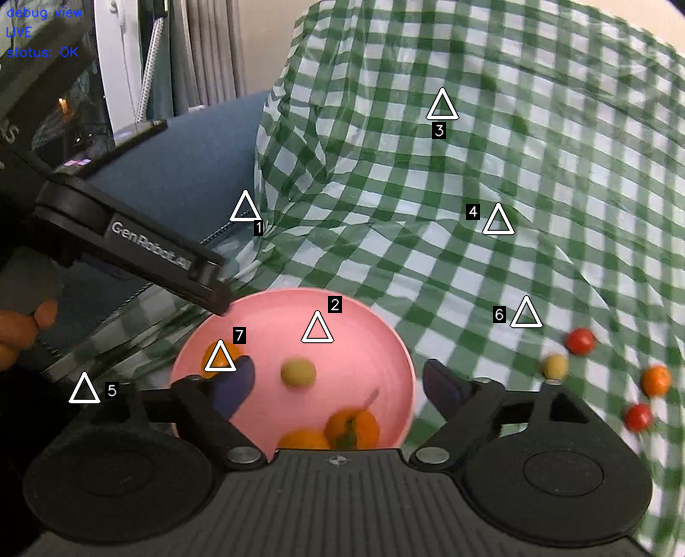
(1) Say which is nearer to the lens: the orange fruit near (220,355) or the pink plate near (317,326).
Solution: the orange fruit
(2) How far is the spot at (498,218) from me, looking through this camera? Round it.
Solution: 0.40 m
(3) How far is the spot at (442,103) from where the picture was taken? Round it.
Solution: 0.44 m
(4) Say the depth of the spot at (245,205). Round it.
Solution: 0.40 m
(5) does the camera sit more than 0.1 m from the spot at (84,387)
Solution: yes
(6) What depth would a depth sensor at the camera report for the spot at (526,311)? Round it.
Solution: 0.31 m
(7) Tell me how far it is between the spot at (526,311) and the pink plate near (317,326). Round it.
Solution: 0.23 m
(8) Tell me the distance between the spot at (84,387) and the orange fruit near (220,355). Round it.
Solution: 0.14 m
